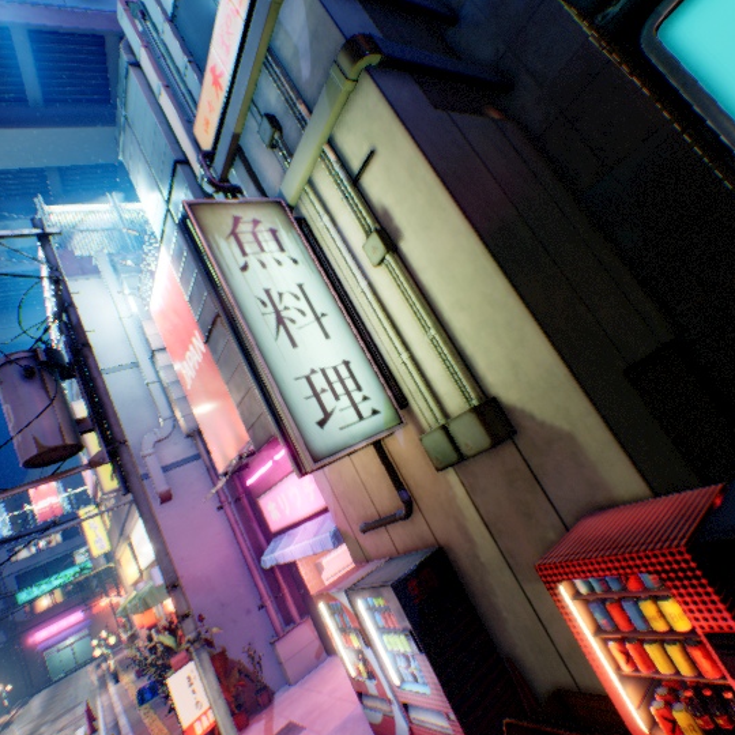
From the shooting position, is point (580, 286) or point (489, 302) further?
point (580, 286)

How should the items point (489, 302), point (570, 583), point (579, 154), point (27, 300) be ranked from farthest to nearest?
point (27, 300), point (579, 154), point (489, 302), point (570, 583)

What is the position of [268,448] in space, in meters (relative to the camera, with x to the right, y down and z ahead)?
(-1.86, 1.52, 8.03)

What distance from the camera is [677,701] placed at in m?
3.04

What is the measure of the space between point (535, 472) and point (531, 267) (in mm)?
1992

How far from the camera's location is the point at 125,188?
24.9 m

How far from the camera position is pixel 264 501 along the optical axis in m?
10.6

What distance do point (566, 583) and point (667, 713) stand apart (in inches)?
35.9

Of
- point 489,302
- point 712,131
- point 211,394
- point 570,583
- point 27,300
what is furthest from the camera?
point 27,300

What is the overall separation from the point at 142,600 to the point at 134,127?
10937 millimetres

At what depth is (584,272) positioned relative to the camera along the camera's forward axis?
4.90 meters

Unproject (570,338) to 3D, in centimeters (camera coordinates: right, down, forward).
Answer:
(184, -27, 410)

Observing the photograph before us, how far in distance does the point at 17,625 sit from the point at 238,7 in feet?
196

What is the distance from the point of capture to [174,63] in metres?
7.27

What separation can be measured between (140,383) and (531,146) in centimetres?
1043

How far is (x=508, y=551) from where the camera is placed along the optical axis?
479cm

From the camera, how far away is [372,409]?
4906mm

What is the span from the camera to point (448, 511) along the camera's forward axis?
532 centimetres

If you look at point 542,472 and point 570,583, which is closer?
point 570,583

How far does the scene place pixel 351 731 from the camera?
664 cm

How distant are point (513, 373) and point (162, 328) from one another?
32.5 feet

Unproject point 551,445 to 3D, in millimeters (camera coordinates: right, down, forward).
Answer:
(1678, 719, 4107)

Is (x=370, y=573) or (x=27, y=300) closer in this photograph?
(x=370, y=573)
